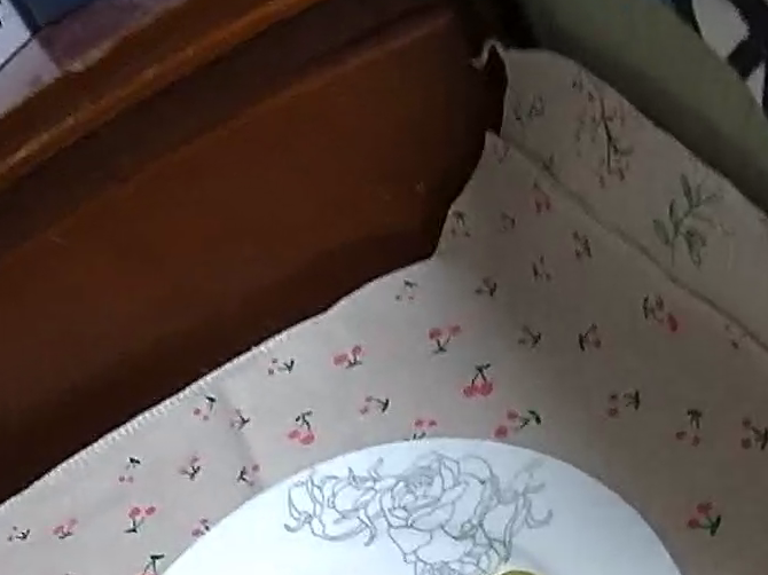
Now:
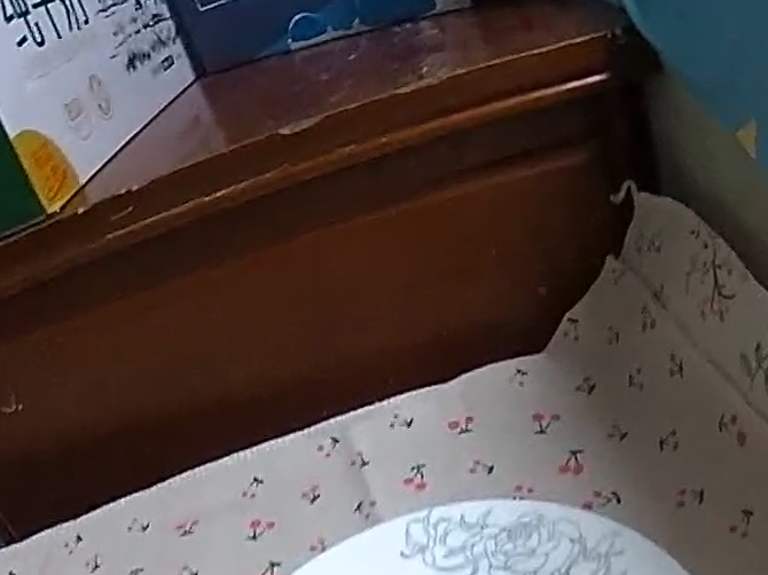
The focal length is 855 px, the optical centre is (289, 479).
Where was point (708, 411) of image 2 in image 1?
[629, 295]
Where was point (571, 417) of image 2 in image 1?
[473, 326]
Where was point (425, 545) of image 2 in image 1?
[312, 512]
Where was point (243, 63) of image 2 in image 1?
[77, 7]
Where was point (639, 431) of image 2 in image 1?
[553, 331]
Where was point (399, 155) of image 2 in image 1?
[218, 65]
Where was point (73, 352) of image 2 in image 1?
out of view
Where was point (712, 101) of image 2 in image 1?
out of view
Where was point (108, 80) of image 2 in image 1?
out of view
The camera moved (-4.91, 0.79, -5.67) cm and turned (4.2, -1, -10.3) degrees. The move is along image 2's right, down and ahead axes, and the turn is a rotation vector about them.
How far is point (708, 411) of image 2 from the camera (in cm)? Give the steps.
In image 1: (629, 295)
Lens distortion: too large to triangulate
Estimated depth: about 33.4 cm
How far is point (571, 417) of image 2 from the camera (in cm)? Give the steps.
In image 1: (473, 326)
Lens distortion: too large to triangulate
Estimated depth: about 40.7 cm
